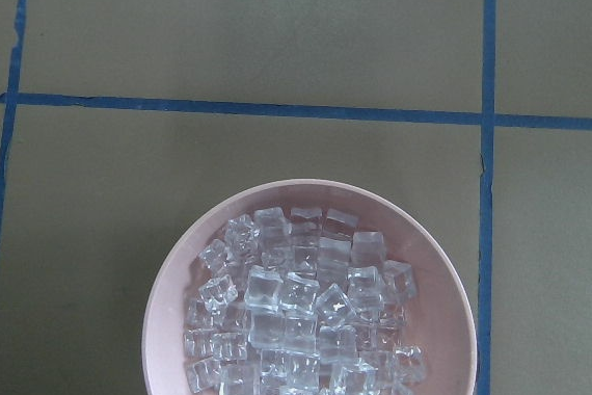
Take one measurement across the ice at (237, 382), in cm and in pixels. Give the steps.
True span ~ 2.7 cm
Opposite edges: (220, 382), (259, 382)
Apparent span = 259 - 220 = 39 px
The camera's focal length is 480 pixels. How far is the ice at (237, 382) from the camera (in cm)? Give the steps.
Depth = focal length * true span / apparent span = 480 * 2.7 / 39 = 33.2 cm
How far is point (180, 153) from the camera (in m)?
0.407
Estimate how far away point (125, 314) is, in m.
0.396
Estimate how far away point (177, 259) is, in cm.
31.0
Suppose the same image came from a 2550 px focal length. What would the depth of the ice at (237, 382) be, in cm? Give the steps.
Depth = focal length * true span / apparent span = 2550 * 2.7 / 39 = 176.5 cm
